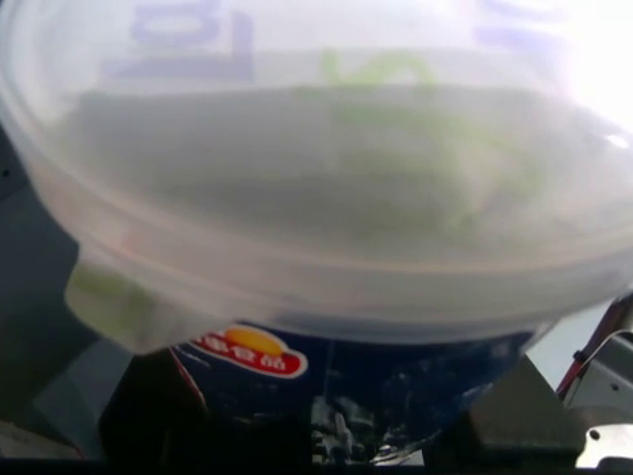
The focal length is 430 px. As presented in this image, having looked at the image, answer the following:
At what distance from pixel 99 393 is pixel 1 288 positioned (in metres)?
0.110

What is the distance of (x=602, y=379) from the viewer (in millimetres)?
410

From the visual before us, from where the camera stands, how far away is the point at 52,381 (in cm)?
24.7

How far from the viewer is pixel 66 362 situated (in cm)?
25.5

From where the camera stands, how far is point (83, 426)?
235mm

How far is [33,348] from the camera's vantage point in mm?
259

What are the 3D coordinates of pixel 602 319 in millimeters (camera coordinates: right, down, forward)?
(266, 77, 433)

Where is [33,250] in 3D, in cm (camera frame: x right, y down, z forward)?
(-20.3, 0.9, 30.0)

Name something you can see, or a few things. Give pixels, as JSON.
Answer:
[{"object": "lid", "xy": [346, 172]}]

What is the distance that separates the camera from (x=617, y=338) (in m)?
0.415

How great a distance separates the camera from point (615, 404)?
0.403m

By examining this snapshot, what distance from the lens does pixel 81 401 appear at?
0.242m
